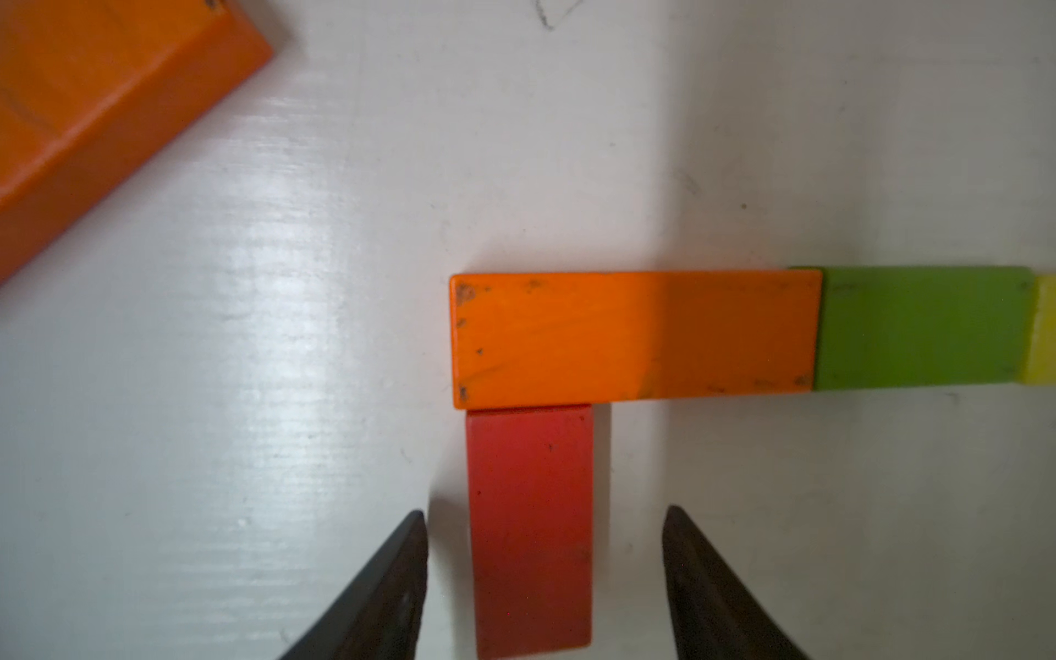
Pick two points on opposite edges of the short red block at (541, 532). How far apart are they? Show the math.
Real size: about 3.0 cm
Endpoints: (470, 535), (593, 530)
Apparent size = sqrt((593 - 470)^2 + (535 - 530)^2) = 123 px
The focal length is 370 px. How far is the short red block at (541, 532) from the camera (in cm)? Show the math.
Distance = focal length * real size / apparent size = 370 * 3.0 / 123 = 9.0 cm
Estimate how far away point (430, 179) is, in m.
0.085
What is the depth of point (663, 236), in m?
0.095
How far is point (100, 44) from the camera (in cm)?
6.5
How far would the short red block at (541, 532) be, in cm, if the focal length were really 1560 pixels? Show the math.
Distance = focal length * real size / apparent size = 1560 * 3.0 / 123 = 38.0 cm
